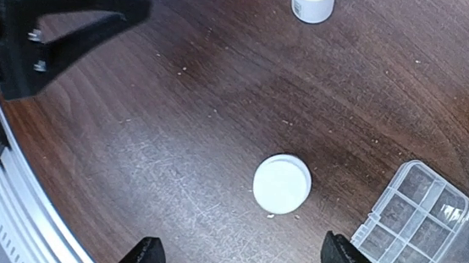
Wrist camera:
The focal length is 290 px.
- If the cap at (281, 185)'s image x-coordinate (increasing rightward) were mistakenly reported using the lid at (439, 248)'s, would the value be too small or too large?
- Too large
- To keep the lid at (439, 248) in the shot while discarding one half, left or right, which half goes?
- Left
